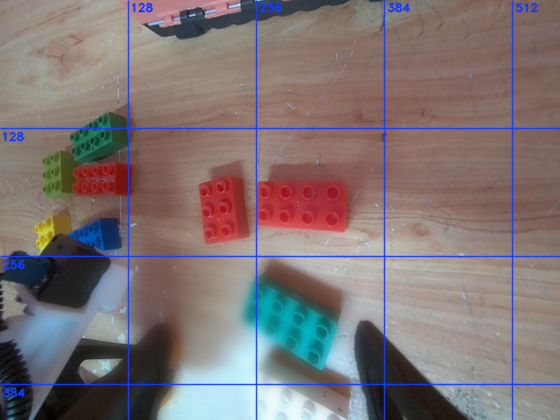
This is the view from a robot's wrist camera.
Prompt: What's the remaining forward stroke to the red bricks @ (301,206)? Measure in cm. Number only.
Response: 8.8

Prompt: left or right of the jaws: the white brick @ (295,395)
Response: right

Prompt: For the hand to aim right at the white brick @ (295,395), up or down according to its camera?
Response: down

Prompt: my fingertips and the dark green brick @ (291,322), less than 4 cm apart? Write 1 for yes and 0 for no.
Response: 0

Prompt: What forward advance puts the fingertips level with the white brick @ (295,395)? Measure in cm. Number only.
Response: 2.9

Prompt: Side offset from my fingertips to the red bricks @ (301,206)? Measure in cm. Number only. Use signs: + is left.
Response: -2.4

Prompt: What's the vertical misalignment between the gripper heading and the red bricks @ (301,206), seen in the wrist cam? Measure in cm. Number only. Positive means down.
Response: -0.7

